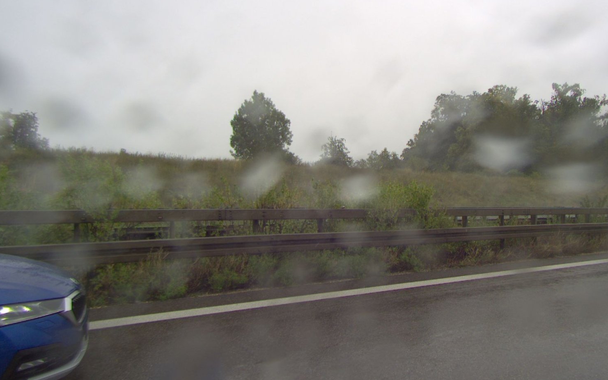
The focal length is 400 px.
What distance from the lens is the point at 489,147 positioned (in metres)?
74.7

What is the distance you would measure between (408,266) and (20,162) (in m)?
32.3

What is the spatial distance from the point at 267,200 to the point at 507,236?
7.68 metres

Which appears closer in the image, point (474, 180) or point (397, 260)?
point (397, 260)

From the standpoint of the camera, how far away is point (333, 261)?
730 centimetres

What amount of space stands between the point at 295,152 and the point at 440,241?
3637 centimetres

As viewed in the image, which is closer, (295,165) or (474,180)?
(295,165)

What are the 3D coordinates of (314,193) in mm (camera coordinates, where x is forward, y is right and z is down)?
(7844, 213, 70)

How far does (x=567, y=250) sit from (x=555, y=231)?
62 centimetres

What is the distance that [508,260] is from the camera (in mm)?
8791

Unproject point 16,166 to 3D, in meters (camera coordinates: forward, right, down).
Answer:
(30.41, -20.34, -1.57)

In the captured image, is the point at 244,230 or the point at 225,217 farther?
the point at 244,230

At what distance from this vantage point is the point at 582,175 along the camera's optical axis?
229ft

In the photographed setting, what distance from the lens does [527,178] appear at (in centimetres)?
5798

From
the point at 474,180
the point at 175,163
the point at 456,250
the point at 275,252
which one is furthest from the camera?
the point at 474,180

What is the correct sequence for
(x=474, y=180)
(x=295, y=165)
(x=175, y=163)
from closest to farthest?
(x=175, y=163)
(x=295, y=165)
(x=474, y=180)

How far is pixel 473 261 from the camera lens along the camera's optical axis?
8.75m

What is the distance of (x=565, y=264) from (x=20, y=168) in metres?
33.6

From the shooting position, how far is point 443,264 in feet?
27.2

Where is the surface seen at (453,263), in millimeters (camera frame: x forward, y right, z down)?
(8541, 3247, 1525)

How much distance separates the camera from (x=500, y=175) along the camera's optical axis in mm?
57072

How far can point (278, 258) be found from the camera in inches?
282

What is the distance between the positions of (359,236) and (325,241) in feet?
2.50
